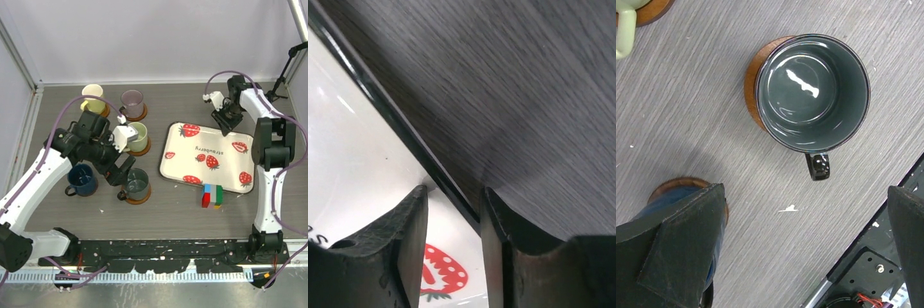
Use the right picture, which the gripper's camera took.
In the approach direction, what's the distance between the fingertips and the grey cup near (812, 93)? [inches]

6.4in

